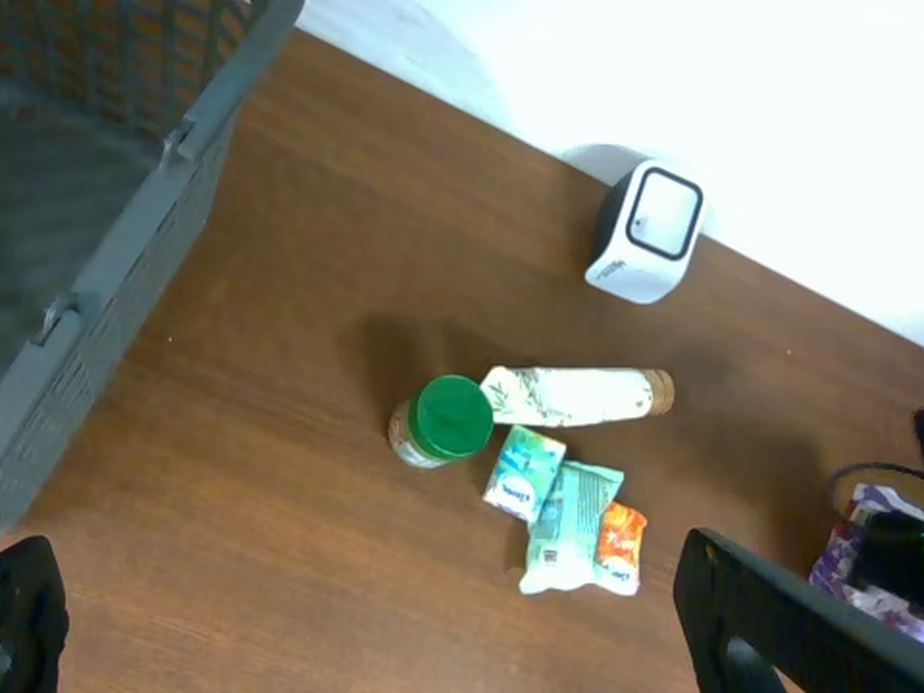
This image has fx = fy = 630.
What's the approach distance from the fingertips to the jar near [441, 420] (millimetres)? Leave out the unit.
355

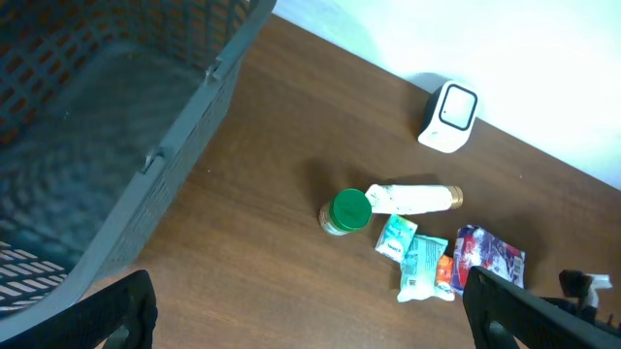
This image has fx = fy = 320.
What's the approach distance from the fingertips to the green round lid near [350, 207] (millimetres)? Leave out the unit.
359

